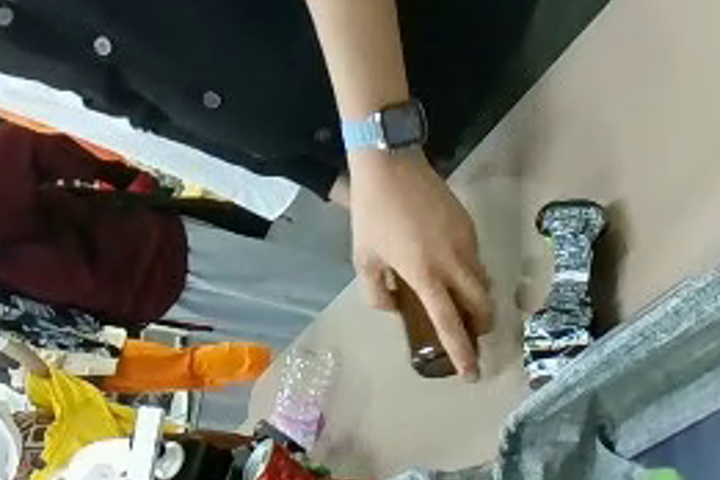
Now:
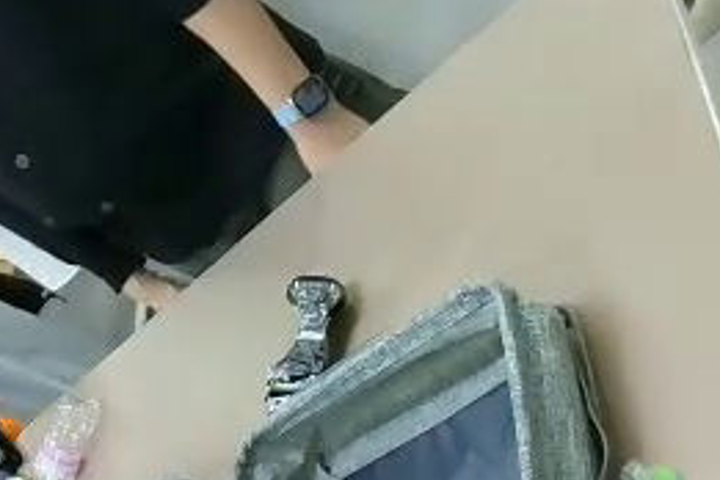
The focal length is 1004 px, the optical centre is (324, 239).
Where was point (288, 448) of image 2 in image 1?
[560, 426]
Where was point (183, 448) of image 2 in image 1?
[435, 413]
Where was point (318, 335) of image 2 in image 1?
[581, 275]
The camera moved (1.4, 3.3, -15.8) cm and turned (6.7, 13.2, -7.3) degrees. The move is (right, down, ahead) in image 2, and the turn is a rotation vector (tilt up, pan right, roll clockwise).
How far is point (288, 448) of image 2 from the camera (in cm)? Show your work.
Same point in image 1: (560, 426)
Lens distortion: too large to triangulate
Depth by eye ≈ 73.5 cm
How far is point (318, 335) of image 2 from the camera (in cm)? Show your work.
Same point in image 1: (581, 275)
Lens distortion: small
Without the rotation = (581, 275) rotated by (-6.7, -13.2, 7.3) degrees = (332, 408)
Parallax in y = 408 − 335 = 73 px
Pixels from centre = 408 − 239 = 169 px
Depth = (focal length × move down − pixels from centre × move ahead) ÷ parallax = (1004 × 3.3 − 169 × (-15.8)) ÷ 73 = (3313.2 − (-2670.2)) ÷ 73 = 5983.4 ÷ 73 = 82.0 cm
